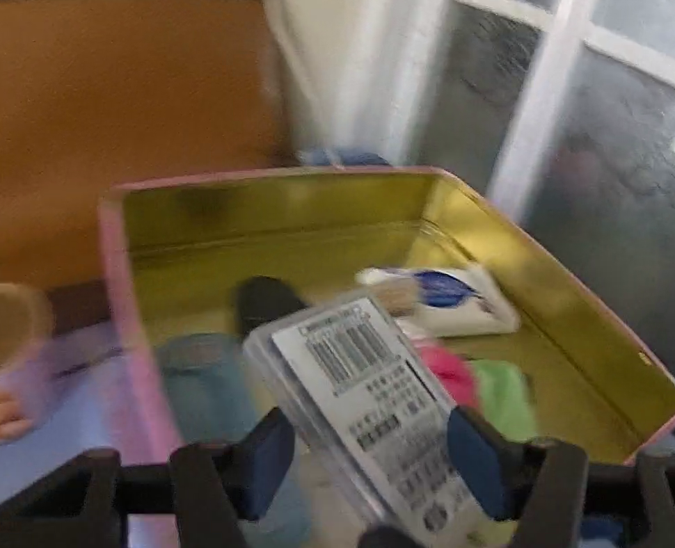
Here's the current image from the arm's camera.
### What's the distance to the spot at (139,93) from the camera position? Give it in cm.
I'd say 43.2 centimetres.

### Compute the depth of the spot at (242,54) in camera coordinates. Give it in cm.
Depth: 48.6 centimetres.

### In this picture, how far from the camera is the spot at (136,242)? Give it in cm.
I'd estimate 36.4 centimetres.

### Please tell me the depth of the spot at (402,399) as seen from the camera. Give it in cm.
It's 14.7 centimetres away.

### How long would a straight line from the spot at (242,54) to the spot at (122,158) be? Give it in cm.
approx 15.9 centimetres

### The spot at (319,141) or the spot at (122,158): which one is nearer the camera?
Closer: the spot at (122,158)

### What depth does the camera see the spot at (296,1) at? Give it in cm.
53.3 centimetres.

### Estimate the real-world distance between the spot at (296,1) and the spot at (136,242). Give it in cm.
I get 34.8 centimetres.

